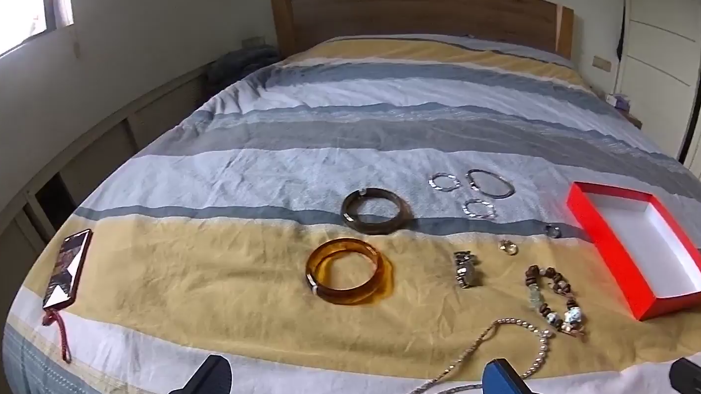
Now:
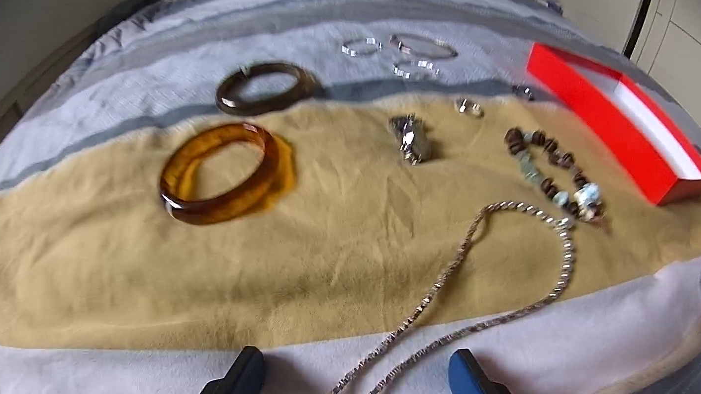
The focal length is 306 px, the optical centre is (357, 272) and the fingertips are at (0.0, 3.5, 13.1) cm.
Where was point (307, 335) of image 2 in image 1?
[387, 373]
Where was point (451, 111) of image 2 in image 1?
[496, 249]
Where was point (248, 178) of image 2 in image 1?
[365, 283]
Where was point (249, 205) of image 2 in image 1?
[363, 299]
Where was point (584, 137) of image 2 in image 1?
[592, 266]
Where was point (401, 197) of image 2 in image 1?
[450, 310]
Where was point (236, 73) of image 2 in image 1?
[354, 192]
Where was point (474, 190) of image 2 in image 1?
[493, 310]
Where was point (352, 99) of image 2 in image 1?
[433, 232]
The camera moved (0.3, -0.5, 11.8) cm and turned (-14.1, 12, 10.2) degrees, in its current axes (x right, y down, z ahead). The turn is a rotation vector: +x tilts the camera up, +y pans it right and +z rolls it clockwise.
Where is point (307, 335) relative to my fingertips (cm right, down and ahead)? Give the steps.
In image 1: (387, 373)
Lens distortion: too large to triangulate
Estimated depth: about 11.6 cm
Right of the camera = (x - centre x) * depth / focal length = (307 - 357) * 11.6 / 306 = -1.9 cm
Down from the camera = (y - centre y) * depth / focal length = (335 - 272) * 11.6 / 306 = 2.4 cm
From the fingertips = (right, down, depth) - fingertips = (-1.9, 2.4, 11.6) - (0.0, 3.5, 13.1) = (-1.9, -1.1, -1.5) cm
Would closing now pinch that exact spot? maybe
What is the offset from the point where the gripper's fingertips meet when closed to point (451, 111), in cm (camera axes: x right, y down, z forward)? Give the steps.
In image 1: (496, 249)
Lens distortion: too large to triangulate
Estimated depth: about 18.7 cm
Right of the camera: about 6.7 cm
Down from the camera: about -11.3 cm
From the fingertips = (right, down, depth) - fingertips = (6.7, -11.3, 18.7) - (0.0, 3.5, 13.1) = (6.7, -14.8, 5.6) cm
Would closing now pinch that exact spot? no
